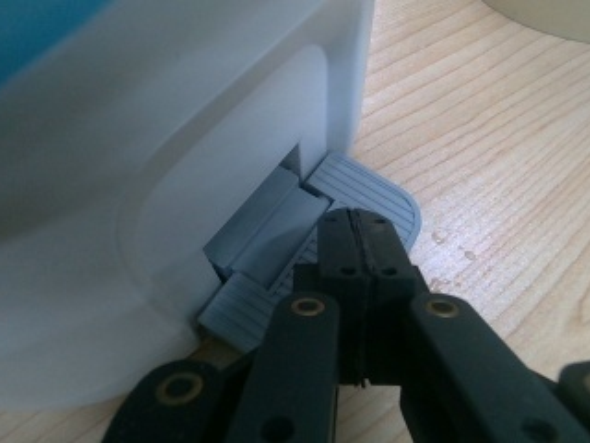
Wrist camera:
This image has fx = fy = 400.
(1) Estimate the camera's range to the grey ribbed pedal near (380, 189). (in centimetres)
Solution: 12.9 cm
(2) How far does pixel (294, 61) lie from the point of view of this shot (centimetres)?
Solution: 8.7 cm
(3) Find the distance between pixel (266, 246) and the camera. (in centimetres)
Solution: 11.3 cm
(4) Pixel (452, 122) or pixel (482, 323), which one's closer?
Solution: Pixel (482, 323)
(5) Estimate depth: pixel (447, 130). (in centimetres)
Solution: 15.2 cm
(6) Camera-to-pixel (294, 250) range (centimetres)?
Solution: 10.4 cm
(7) How far away from the viewer does pixel (203, 329) sit (centimetres)?
Solution: 10.0 cm
